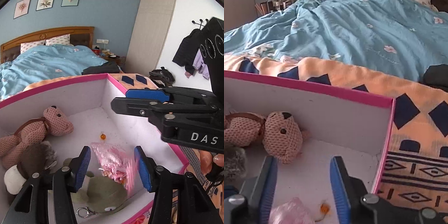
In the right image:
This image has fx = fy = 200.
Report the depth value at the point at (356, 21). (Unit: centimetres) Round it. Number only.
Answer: 106
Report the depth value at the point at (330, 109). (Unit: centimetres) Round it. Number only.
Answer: 24
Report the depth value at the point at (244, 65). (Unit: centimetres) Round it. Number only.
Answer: 51
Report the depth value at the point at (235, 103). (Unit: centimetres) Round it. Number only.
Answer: 30
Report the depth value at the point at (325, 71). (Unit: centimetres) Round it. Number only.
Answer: 42
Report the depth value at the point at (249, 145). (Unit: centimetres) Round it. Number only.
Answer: 24
